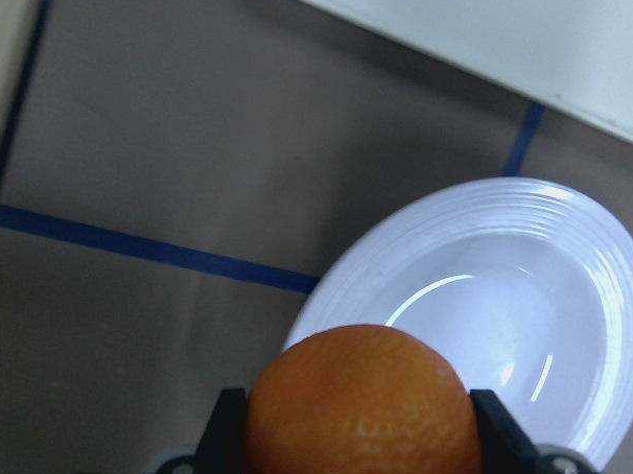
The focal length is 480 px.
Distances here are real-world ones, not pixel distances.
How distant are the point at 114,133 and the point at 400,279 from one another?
0.150 meters

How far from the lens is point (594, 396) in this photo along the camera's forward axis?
0.918 ft

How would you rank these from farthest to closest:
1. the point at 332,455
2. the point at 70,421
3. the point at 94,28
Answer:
1. the point at 70,421
2. the point at 94,28
3. the point at 332,455

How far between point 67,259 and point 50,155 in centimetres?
4.5

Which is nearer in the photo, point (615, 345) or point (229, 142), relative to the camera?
point (229, 142)

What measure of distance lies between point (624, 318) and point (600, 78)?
137 mm

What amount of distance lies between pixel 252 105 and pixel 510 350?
0.199 m

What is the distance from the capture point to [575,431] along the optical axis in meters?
0.282

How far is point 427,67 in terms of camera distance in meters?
0.243

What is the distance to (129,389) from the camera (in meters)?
0.233

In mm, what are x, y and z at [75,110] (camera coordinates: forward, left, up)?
(201, 100, 53)

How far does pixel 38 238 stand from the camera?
20.7 centimetres

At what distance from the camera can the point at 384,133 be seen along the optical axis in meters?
0.243

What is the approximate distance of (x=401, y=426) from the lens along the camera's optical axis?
121mm

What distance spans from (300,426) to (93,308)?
13.7 centimetres

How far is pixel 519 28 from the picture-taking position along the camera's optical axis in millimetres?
252

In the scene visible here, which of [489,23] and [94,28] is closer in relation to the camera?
[94,28]

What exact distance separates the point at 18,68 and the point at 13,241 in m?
0.071

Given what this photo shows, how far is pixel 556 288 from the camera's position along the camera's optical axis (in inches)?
10.46

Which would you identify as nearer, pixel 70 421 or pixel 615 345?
pixel 70 421

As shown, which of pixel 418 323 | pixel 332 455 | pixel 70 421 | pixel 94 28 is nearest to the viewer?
pixel 332 455

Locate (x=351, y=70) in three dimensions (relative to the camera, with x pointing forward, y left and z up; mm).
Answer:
(232, -17, 80)

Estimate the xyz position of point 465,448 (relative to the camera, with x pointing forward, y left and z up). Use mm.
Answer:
(126, -39, -55)
